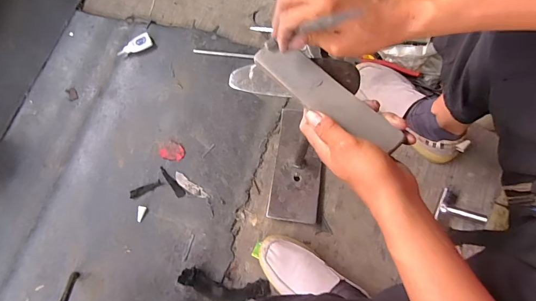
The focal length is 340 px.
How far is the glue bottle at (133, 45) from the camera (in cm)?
87.6
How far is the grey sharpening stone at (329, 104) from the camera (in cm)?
38.4
